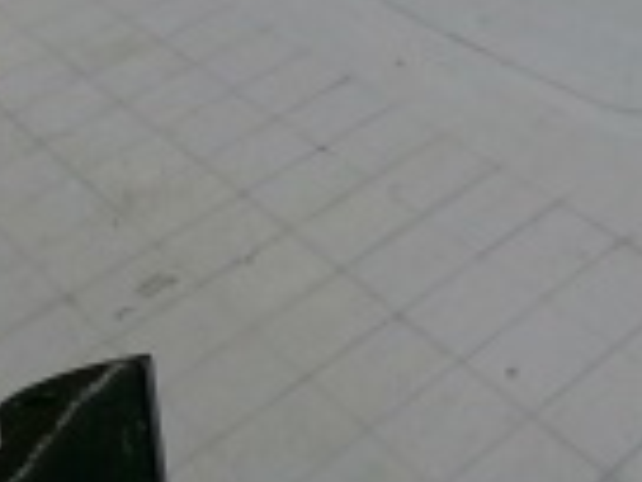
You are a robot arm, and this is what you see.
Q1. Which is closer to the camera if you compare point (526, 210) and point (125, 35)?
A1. point (526, 210)

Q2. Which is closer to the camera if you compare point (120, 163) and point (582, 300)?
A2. point (582, 300)

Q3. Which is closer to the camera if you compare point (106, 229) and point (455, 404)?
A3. point (455, 404)

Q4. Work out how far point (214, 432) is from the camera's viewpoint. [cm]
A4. 19.8

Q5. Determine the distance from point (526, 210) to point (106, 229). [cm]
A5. 9.8

